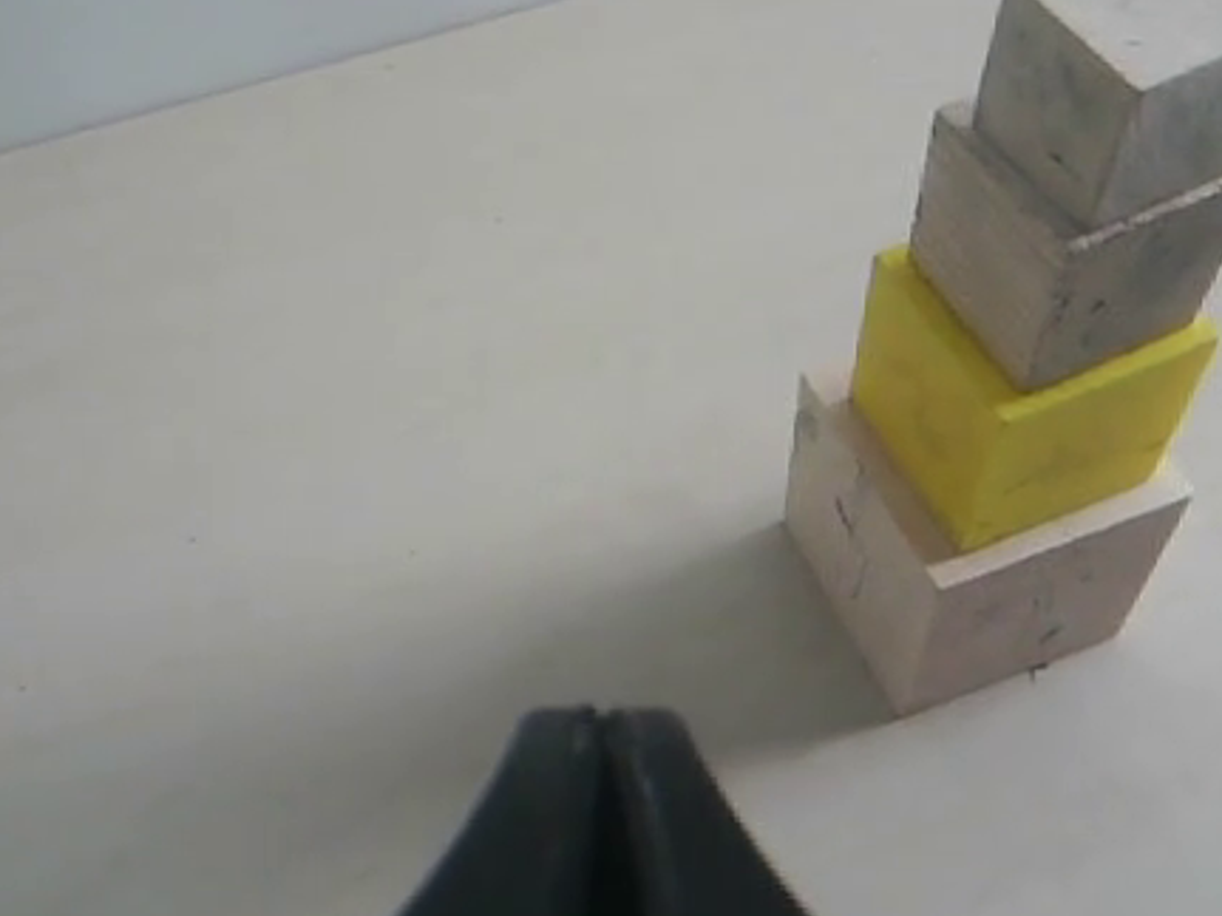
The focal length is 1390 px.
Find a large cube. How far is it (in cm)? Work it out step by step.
Location: (1053, 293)
Opposite edges: (915, 227), (1205, 294)
Size in pixels = √((1205 - 915)² + (294 - 227)²) = 298 px
True size ≈ 6.7 cm
Depth = focal length · true size / size in pixels = 1390 · 6.7 / 298 = 31.3 cm
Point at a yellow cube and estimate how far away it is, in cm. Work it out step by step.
Location: (1005, 460)
Opposite edges: (855, 378), (1164, 453)
Size in pixels = √((1164 - 855)² + (453 - 378)²) = 318 px
True size ≈ 8.2 cm
Depth = focal length · true size / size in pixels = 1390 · 8.2 / 318 = 35.8 cm
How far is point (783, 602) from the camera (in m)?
0.454
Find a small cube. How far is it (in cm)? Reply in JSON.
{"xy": [1129, 72], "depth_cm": 25.7}
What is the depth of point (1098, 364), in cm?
33.0
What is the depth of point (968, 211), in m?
0.316
